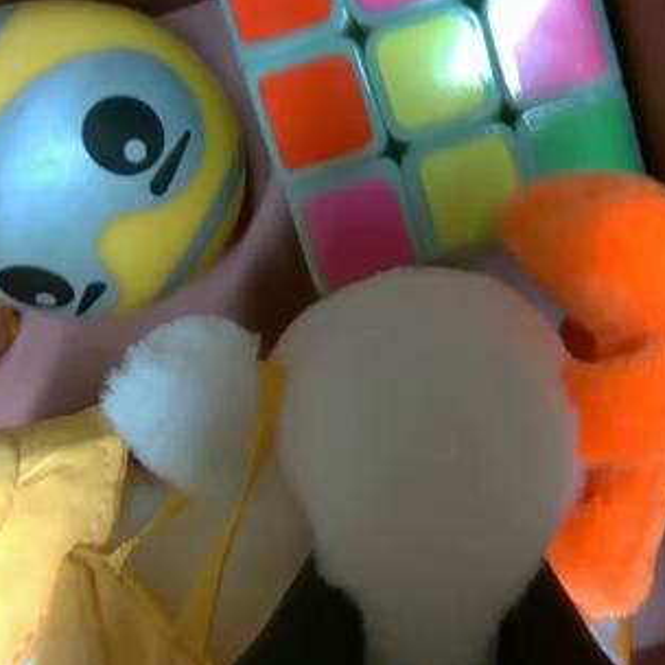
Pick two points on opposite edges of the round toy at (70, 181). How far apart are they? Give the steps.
Physical size: about 5.4 cm
Edge pixels: (70, 1), (70, 313)
Apparent size = 313 - 1 = 312 px
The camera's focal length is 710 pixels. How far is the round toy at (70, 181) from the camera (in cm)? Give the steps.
Depth = focal length * physical size / apparent size = 710 * 5.4 / 312 = 12.3 cm
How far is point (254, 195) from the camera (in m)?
0.165
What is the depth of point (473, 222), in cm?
12.1
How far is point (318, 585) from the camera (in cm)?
7.0
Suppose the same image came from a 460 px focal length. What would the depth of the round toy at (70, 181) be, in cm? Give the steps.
Depth = focal length * physical size / apparent size = 460 * 5.4 / 312 = 8.0 cm
